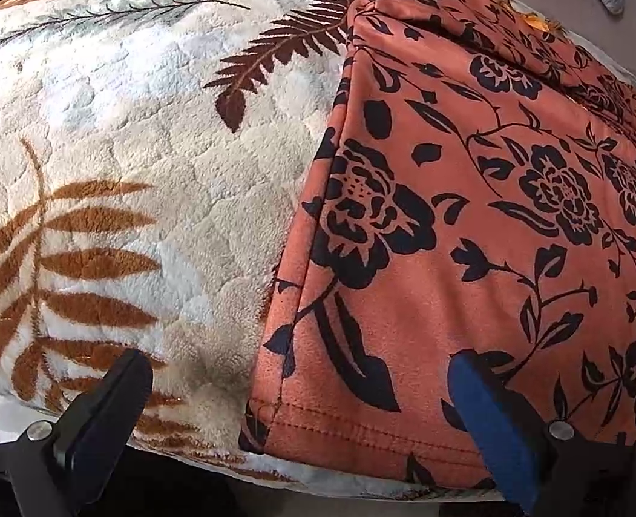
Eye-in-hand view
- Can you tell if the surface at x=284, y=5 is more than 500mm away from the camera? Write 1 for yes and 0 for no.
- 0
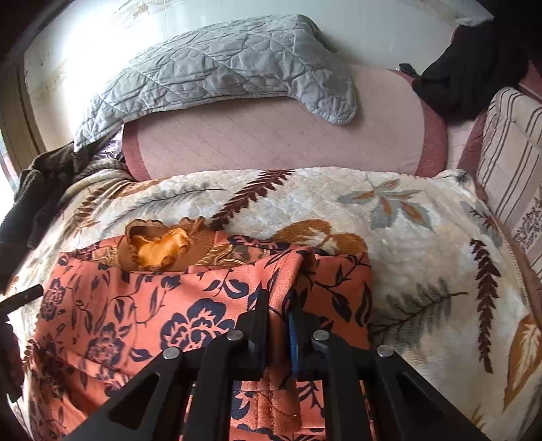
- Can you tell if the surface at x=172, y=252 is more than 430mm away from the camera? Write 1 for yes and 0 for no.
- 0
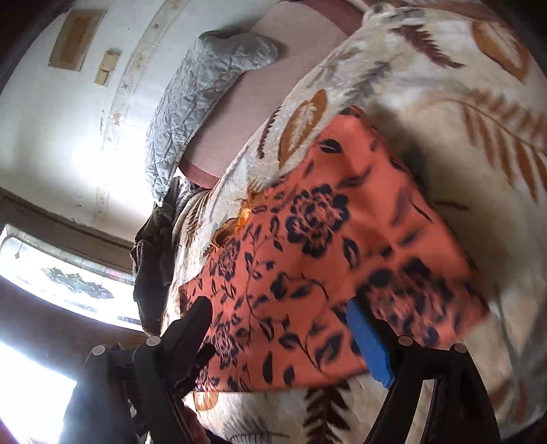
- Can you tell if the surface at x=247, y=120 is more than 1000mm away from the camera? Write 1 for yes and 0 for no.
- 0
